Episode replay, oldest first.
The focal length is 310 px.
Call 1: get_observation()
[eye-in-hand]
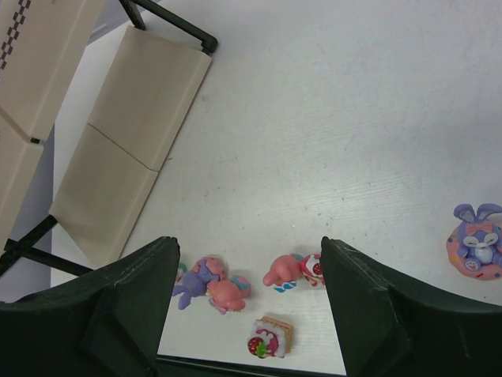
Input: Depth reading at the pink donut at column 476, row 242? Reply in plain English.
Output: Its depth is about 12.0 in.
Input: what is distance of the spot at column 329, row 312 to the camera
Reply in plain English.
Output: It's 16.0 in away.
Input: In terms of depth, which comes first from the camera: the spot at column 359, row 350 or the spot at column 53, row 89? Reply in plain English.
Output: Looks like the spot at column 359, row 350.
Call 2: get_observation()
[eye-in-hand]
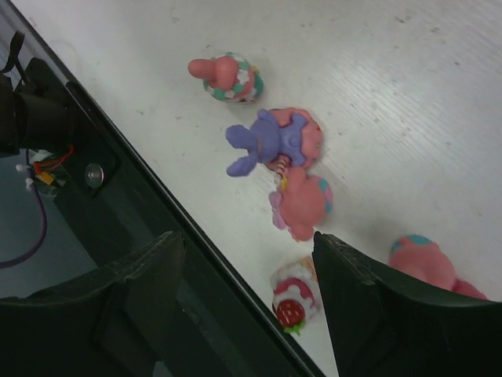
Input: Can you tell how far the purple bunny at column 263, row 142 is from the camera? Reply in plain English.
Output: The camera is 9.4 in from the purple bunny at column 263, row 142.
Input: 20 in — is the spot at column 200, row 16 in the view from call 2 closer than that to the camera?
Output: yep
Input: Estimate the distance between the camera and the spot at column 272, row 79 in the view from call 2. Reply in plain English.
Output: The camera is 11.3 in from the spot at column 272, row 79 in the view from call 2.
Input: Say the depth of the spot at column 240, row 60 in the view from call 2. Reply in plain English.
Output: It's roughly 9.7 in from the lens.
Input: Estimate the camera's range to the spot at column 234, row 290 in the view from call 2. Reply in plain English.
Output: Close to 12.3 in.
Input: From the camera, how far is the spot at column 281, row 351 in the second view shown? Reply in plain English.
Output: Maybe 11.7 in.
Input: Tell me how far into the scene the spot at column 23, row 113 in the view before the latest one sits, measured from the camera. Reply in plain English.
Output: Estimated at 15.7 in.
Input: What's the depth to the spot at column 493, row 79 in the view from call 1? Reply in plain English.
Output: It's 13.8 in away.
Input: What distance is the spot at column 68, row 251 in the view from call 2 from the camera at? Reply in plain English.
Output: Its depth is about 16.0 in.
